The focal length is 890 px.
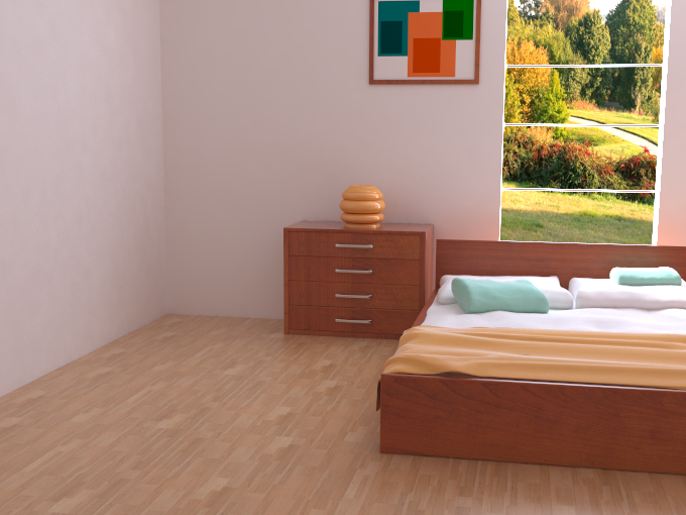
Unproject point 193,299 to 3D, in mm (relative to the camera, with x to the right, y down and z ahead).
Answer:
(-954, 267, 5712)

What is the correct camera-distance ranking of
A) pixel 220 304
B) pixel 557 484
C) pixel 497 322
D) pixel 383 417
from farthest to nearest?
pixel 220 304 > pixel 497 322 > pixel 383 417 > pixel 557 484

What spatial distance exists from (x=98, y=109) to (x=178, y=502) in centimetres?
260

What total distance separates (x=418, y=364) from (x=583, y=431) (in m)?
0.63

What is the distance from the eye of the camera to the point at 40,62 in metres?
4.19

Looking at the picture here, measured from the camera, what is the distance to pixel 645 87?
6955 millimetres

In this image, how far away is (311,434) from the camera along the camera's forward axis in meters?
3.46

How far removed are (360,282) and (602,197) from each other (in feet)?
9.64

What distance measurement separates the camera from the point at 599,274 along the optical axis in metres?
4.93

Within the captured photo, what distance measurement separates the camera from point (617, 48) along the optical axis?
6.96m

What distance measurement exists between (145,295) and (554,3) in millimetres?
3938

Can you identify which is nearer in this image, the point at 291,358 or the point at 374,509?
the point at 374,509

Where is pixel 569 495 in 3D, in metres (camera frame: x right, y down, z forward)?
(0.73, 0.77, 2.88)

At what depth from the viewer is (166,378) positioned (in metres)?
4.25

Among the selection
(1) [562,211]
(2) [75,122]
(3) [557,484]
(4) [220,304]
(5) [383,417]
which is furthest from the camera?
(1) [562,211]

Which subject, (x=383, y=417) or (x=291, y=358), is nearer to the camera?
(x=383, y=417)

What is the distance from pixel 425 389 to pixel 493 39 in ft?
8.70

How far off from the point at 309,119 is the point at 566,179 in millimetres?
2673

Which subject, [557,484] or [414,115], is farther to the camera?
[414,115]

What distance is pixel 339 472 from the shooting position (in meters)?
3.07

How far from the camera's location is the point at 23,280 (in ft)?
13.5

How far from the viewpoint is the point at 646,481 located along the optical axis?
3.00 metres

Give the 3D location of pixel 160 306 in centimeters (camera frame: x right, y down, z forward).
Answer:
(-115, 31, 565)
